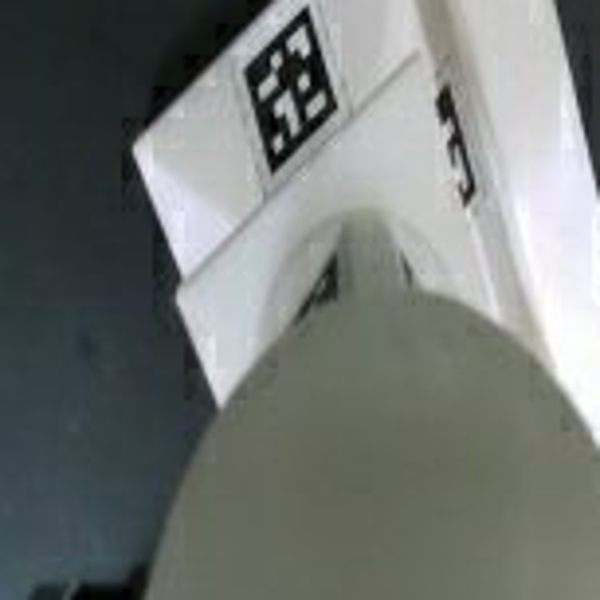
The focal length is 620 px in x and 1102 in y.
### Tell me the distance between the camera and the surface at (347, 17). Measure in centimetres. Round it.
16 cm

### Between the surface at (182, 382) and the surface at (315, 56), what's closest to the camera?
The surface at (315, 56)

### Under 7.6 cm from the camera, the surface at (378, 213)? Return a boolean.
False

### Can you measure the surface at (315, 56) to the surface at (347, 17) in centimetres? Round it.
1 cm

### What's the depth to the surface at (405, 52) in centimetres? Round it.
16 cm

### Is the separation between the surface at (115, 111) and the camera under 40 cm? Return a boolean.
True

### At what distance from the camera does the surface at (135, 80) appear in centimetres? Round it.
18 cm

